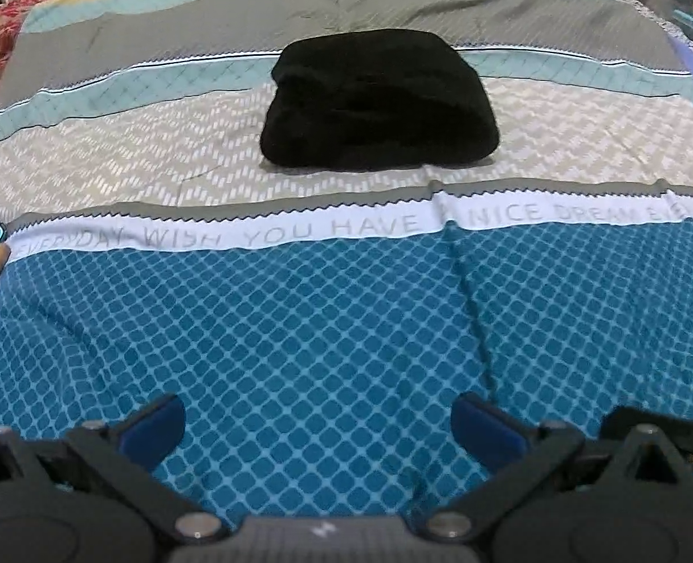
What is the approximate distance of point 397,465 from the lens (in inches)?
7.41

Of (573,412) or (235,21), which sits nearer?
(573,412)

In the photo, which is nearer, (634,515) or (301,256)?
(634,515)

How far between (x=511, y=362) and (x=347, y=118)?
0.777 feet

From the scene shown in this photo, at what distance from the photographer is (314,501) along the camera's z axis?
0.18 meters

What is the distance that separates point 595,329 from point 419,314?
112 mm

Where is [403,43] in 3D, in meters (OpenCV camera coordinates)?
(0.059, -0.236, 0.373)

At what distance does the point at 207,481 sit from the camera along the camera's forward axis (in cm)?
18.1

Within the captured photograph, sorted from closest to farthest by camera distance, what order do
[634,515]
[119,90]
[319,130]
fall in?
[634,515] < [319,130] < [119,90]

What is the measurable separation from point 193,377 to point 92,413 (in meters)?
0.06

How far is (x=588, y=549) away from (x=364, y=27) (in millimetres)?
671

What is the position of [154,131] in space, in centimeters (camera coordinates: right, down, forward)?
(-22.0, -17.6, 43.6)

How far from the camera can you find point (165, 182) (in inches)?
13.84

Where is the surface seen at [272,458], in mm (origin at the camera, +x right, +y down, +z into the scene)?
(-35, 85, 191)

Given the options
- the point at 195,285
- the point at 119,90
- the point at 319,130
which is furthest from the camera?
the point at 119,90

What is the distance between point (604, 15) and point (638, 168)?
1.568 feet

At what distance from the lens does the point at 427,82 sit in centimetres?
33.8

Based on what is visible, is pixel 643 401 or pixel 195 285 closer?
pixel 643 401

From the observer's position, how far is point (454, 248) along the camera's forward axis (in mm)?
278

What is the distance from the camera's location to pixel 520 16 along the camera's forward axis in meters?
0.56

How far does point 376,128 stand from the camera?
34.6cm

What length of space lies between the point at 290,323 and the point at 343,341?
0.03 metres

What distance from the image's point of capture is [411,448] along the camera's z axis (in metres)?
0.19
